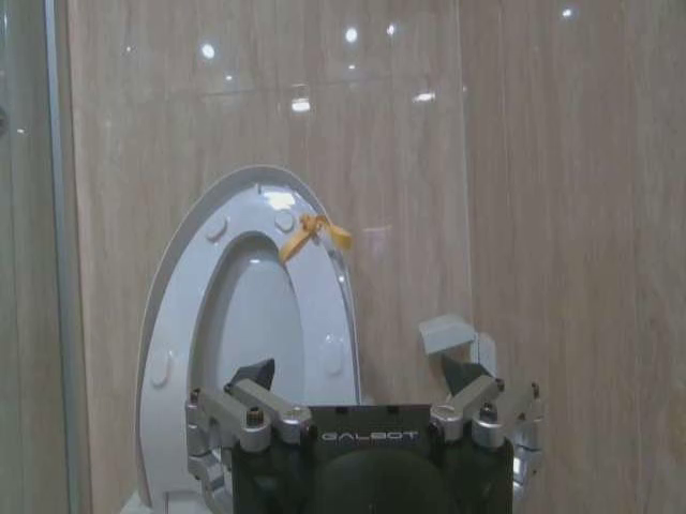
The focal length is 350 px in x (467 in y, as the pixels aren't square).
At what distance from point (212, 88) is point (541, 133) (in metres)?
0.805

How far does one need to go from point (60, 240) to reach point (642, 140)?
1228 millimetres

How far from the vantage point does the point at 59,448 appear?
0.924 metres

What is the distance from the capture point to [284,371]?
0.640 metres

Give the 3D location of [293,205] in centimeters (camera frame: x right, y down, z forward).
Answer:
(-9.9, -7.8, 66.5)

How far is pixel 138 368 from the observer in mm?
614

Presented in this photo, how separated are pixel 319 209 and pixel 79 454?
87.6 centimetres

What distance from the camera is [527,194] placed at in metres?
0.590

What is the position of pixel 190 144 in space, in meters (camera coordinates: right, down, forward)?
(-0.423, -0.238, 0.950)

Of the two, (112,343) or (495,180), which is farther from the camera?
(112,343)

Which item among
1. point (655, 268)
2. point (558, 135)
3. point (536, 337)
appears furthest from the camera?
point (536, 337)

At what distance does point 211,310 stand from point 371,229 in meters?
0.450

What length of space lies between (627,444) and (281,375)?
502 mm

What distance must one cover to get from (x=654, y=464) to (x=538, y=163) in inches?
13.43

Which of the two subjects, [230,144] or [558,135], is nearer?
[558,135]

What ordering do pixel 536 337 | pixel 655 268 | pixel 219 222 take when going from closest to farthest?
pixel 655 268 < pixel 536 337 < pixel 219 222

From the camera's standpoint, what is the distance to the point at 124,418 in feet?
3.086

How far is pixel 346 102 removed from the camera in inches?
36.79

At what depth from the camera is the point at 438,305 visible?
91.9 centimetres

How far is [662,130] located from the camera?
0.328 metres

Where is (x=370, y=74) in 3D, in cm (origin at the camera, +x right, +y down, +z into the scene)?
(6.9, -37.3, 93.1)

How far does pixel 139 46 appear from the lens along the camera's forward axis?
0.949m

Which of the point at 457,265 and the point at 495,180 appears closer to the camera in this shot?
the point at 495,180
